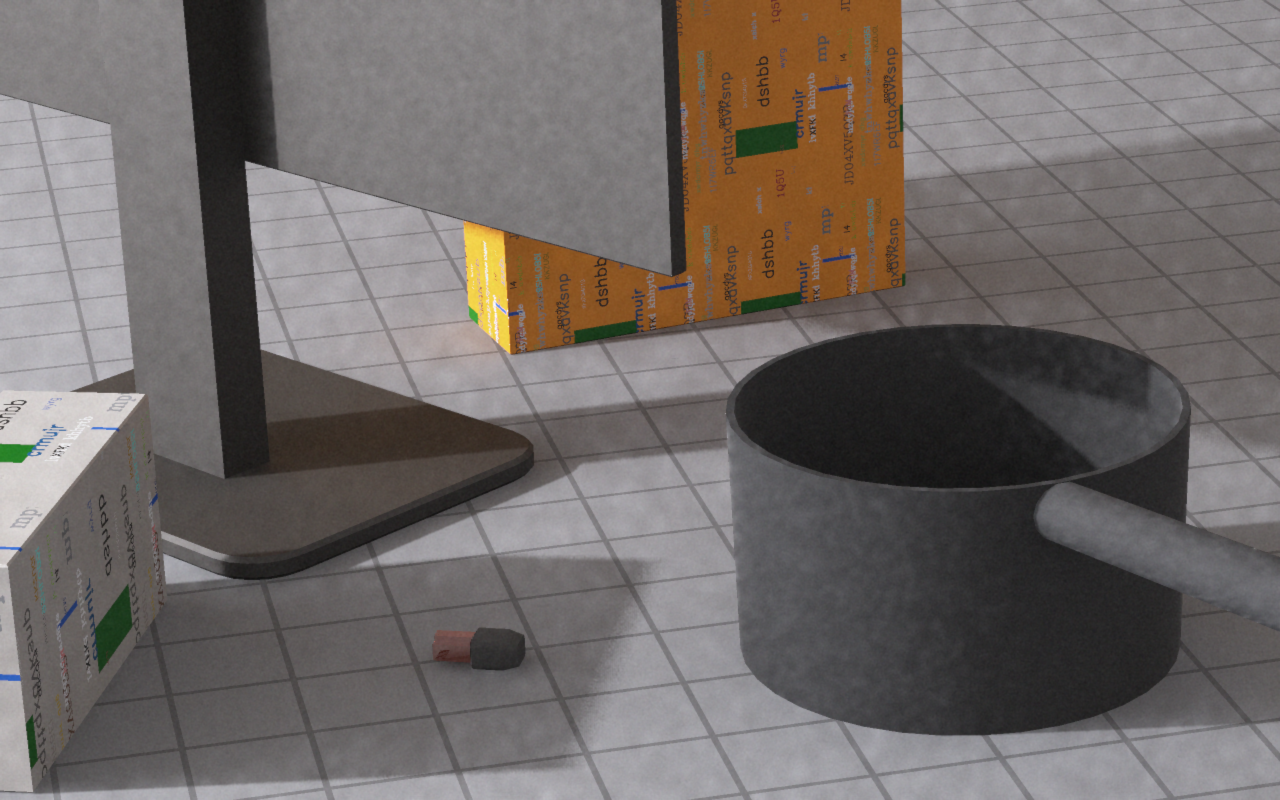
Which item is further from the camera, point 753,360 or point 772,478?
point 753,360

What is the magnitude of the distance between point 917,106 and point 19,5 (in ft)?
2.032

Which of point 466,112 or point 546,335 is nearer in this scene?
point 466,112

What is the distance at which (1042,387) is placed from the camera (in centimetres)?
140.5

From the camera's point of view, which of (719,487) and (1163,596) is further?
(719,487)

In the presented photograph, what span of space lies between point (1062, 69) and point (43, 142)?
0.579 meters

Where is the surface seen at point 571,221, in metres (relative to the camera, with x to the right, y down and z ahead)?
(-0.026, -0.067, 1.360)

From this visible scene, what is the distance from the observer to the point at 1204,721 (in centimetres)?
129.1

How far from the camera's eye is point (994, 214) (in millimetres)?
1836

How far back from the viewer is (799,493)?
1280 mm

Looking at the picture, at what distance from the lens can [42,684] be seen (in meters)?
1.281

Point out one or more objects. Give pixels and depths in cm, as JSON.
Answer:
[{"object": "plug", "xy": [481, 648], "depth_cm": 135.0}, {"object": "pot", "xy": [970, 563], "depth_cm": 126.2}]

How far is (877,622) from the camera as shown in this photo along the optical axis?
1.279 metres

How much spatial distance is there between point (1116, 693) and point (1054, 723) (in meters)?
0.027

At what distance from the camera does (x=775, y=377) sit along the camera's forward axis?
1.380m

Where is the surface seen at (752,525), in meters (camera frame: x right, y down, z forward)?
(0.041, 0.045, 1.312)

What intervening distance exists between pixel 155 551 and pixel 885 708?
30.4cm

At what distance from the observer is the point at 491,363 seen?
65.44 inches
